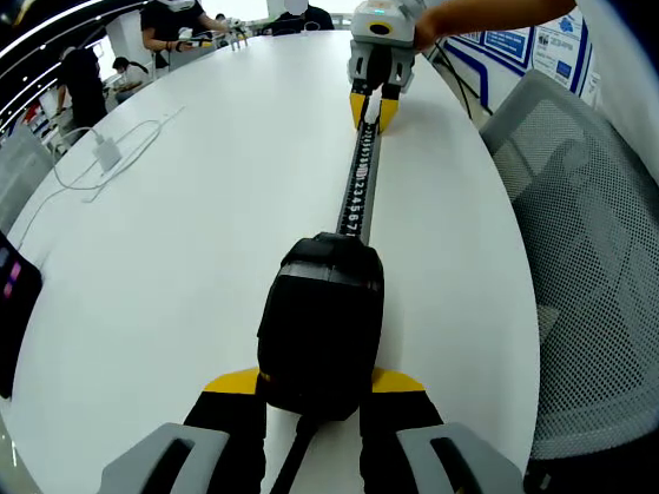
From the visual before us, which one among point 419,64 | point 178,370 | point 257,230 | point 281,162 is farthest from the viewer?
point 419,64

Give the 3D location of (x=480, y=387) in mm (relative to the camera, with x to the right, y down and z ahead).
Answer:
(109, 99, 133)

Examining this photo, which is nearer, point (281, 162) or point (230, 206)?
point (230, 206)

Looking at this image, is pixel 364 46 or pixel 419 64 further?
pixel 419 64

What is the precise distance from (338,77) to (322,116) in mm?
220

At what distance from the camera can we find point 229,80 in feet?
1.66

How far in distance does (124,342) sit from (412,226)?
0.902ft

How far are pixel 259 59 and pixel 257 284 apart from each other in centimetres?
81.8

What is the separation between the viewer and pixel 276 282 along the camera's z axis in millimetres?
79

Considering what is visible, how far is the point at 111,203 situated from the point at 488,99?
335.5 cm

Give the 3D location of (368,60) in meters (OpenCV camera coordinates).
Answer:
(0.051, -0.238, 0.250)

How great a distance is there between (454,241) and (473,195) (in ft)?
0.26

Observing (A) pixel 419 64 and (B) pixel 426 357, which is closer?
(B) pixel 426 357

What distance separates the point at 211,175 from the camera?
0.26 metres

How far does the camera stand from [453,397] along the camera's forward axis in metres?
0.13

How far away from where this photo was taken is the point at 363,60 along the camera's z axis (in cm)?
25.2

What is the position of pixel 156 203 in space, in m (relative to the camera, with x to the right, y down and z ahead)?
(-0.206, -0.054, 0.242)

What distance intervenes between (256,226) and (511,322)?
9.32 inches

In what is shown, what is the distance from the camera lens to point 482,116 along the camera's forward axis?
2.08 metres

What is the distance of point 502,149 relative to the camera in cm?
29.6

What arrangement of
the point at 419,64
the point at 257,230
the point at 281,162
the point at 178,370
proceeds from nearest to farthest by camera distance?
the point at 178,370
the point at 257,230
the point at 281,162
the point at 419,64

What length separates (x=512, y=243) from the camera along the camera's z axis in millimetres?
203

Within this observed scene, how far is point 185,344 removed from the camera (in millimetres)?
152
